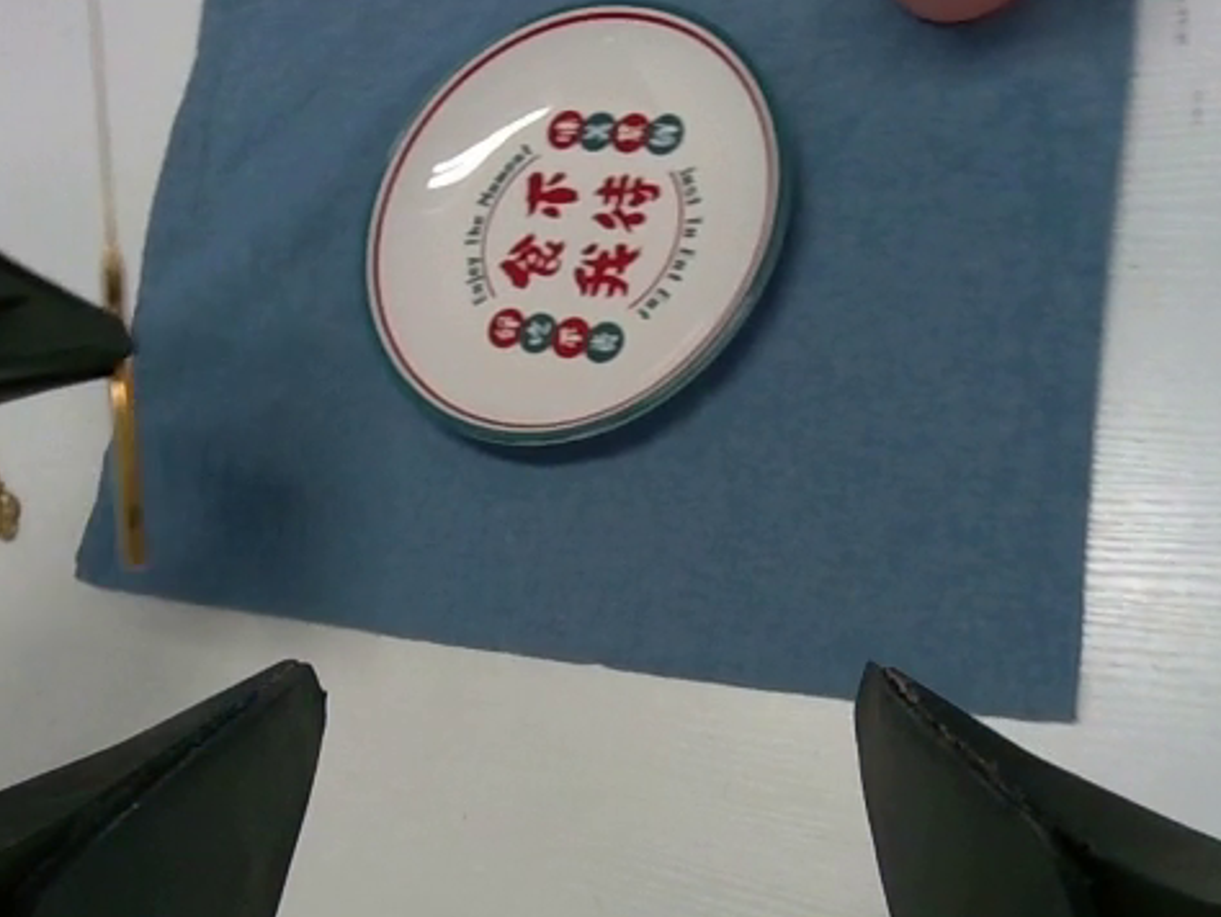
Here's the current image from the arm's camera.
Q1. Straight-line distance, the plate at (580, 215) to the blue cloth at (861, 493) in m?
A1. Approximately 0.18 m.

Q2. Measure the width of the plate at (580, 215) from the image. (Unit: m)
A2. Approximately 0.20 m.

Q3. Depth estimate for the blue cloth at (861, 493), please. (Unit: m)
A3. Approximately 0.38 m.

